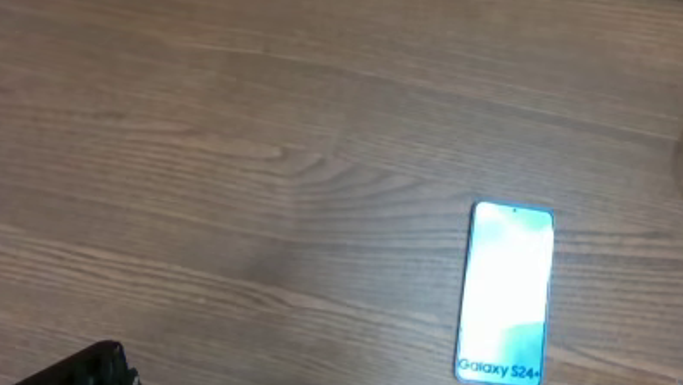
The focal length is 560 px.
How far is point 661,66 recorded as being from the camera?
53.5cm

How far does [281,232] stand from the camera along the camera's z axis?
19.85 inches

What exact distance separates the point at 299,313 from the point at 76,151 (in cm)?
24.5

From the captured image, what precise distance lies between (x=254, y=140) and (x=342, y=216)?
10.7cm

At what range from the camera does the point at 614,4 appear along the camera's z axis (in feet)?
1.806

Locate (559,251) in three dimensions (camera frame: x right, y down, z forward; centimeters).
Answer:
(20.0, 5.4, 49.6)

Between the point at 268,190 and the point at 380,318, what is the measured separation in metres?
0.150

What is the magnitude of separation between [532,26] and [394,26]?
0.461ft

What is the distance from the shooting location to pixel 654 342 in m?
0.478

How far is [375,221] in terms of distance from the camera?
1.656 feet

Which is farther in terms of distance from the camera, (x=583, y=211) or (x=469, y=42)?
(x=469, y=42)

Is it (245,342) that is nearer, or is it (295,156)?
(245,342)

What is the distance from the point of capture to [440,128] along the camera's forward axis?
1.717 feet

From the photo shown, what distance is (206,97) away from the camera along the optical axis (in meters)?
0.532

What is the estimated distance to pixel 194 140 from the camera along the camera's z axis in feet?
1.718

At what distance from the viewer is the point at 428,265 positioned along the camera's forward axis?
0.496 meters

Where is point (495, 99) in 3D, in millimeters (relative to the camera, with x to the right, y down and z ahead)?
(150, -90, 529)

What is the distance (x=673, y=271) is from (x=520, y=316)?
156 mm

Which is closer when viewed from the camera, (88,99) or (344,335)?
(344,335)

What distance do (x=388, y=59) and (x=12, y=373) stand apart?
1.367ft

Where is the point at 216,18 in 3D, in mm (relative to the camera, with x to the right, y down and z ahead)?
(-118, -168, 550)
